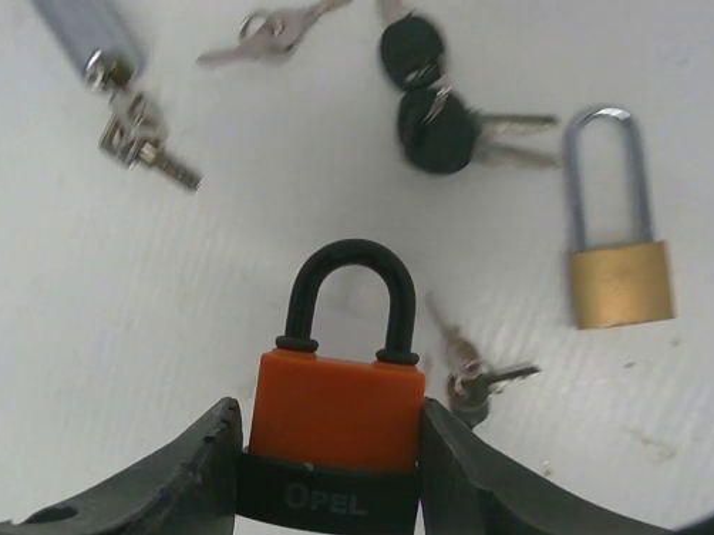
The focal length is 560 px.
1. In this photo, with respect to the brass padlock seen at (620, 283), does the key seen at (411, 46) appear left or right?
(A) right
(B) left
(B)
2. If the robot picked up the orange padlock seen at (329, 461), which way would it have to carry it in the image to reach the key, down or up?
(A) up
(B) down
(A)
3. Does the brass padlock seen at (620, 283) measure under 49 mm across?
(A) Yes
(B) No
(A)
4. From the camera's view, to reach the orange padlock seen at (329, 461), which way must the brass padlock seen at (620, 283) travel horizontally?
(A) left
(B) right
(A)
5. Is the orange padlock seen at (329, 461) narrow enough to fit between gripper fingers that open to 54 mm?
(A) No
(B) Yes
(B)
6. If the robot picked up the brass padlock seen at (620, 283), which way would it have to carry it in the image to reach the key, down or up?
(A) down
(B) up
(B)
